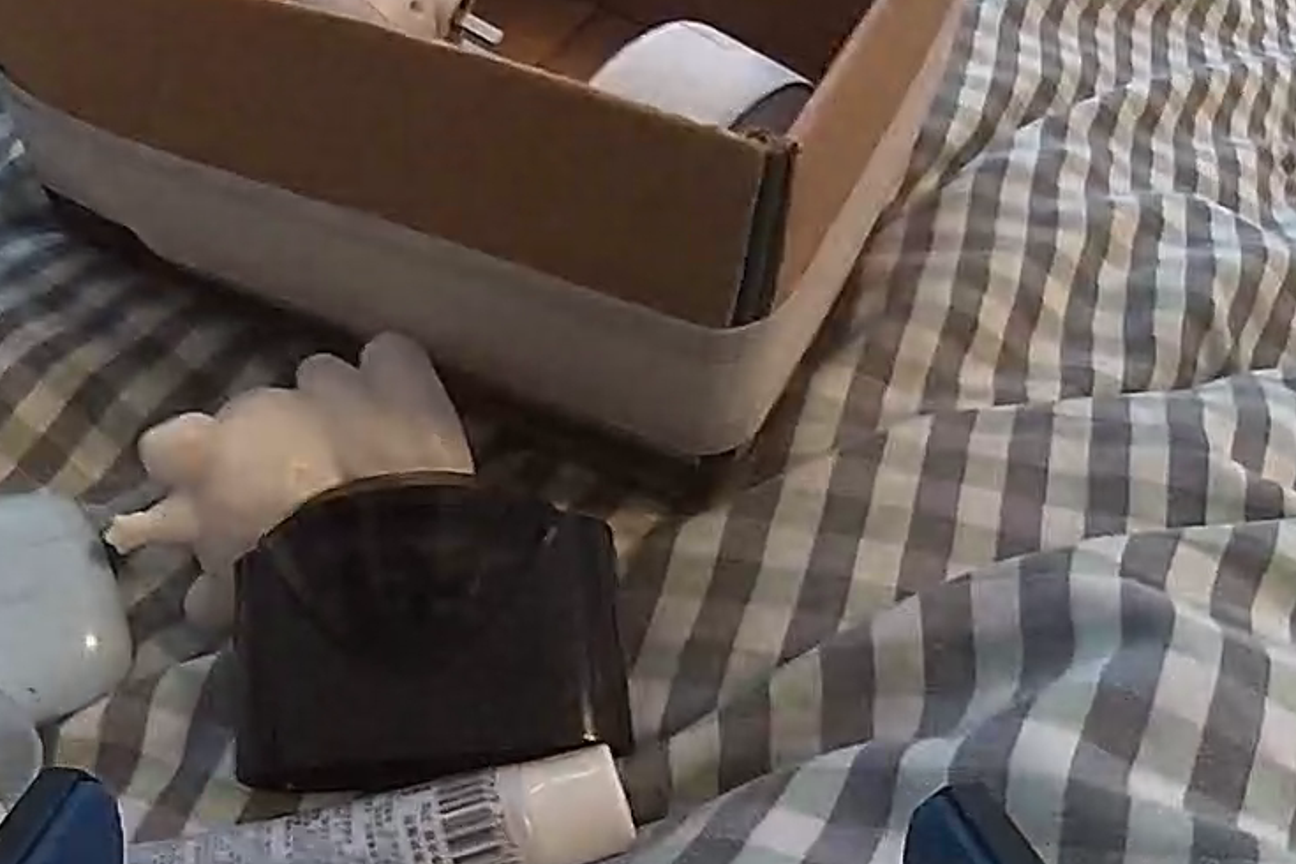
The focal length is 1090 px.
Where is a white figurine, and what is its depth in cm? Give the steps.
Pixel: (307, 452)
Endpoints: (136, 551), (437, 378)
Span in the image = sqrt((437 - 136)^2 + (551 - 378)^2) = 347 px
True span: about 7.4 cm
Distance from the camera = focal length * true span / span in the image = 1090 * 7.4 / 347 = 23.2 cm
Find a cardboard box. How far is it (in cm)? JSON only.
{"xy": [341, 131], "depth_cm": 19.9}
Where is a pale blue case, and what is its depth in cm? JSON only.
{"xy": [7, 600], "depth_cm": 20.6}
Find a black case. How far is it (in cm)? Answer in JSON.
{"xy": [432, 642], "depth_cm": 18.9}
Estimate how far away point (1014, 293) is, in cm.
27.6
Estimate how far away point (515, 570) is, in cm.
19.3
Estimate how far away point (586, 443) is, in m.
0.25
